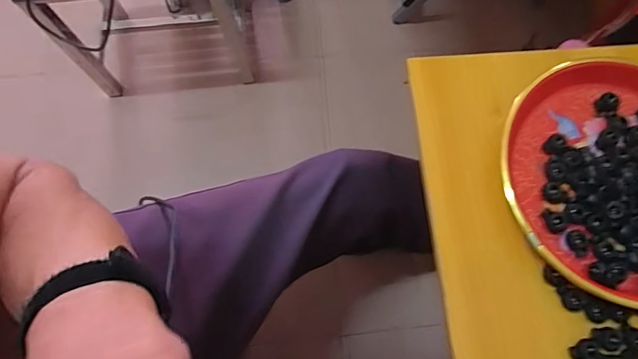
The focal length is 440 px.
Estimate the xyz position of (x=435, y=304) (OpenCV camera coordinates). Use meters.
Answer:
(0.216, 0.228, 0.803)

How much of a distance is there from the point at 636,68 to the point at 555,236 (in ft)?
0.570

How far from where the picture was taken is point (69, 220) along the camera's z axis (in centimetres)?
28.8

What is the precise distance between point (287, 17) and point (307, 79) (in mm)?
176

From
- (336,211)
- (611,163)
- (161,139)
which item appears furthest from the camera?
(161,139)

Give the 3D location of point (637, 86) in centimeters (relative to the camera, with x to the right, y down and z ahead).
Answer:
(29.3, -8.5, 37.4)

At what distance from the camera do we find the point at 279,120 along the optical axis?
93.8 cm

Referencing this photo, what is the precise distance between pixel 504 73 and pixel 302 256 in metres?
0.336

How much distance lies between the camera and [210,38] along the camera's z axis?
101.0 centimetres

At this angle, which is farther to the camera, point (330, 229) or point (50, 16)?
point (50, 16)

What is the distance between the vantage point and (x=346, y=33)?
0.999m

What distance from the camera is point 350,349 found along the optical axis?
802 millimetres

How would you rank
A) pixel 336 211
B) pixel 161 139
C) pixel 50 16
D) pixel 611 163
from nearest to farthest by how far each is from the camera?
1. pixel 611 163
2. pixel 336 211
3. pixel 50 16
4. pixel 161 139

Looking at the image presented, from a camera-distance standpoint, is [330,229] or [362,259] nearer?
[330,229]

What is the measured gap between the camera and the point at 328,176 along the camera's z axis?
1.845 ft

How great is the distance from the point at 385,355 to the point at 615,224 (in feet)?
1.784

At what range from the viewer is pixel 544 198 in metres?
0.363

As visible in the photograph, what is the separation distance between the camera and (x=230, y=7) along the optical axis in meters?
1.032

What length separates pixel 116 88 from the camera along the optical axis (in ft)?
3.138

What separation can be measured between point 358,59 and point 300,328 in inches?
22.37

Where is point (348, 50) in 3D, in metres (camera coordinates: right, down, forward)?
(0.068, -0.291, 0.979)

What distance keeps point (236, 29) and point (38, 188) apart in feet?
2.590

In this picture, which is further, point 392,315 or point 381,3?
point 381,3
